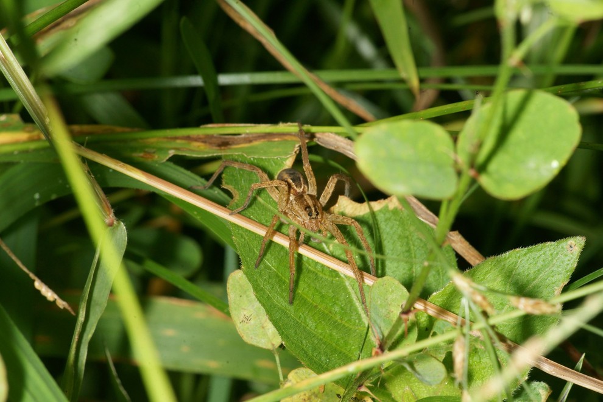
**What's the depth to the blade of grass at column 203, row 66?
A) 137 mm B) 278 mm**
A

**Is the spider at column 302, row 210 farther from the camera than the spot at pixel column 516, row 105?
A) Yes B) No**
A

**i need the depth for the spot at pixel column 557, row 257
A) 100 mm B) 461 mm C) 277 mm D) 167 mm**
A

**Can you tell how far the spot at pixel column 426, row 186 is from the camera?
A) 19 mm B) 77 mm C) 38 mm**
B

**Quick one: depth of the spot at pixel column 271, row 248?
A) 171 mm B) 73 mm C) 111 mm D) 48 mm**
C

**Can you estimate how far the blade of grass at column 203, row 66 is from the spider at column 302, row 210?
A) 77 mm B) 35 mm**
B

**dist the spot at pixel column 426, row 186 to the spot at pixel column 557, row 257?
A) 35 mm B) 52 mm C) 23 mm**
A

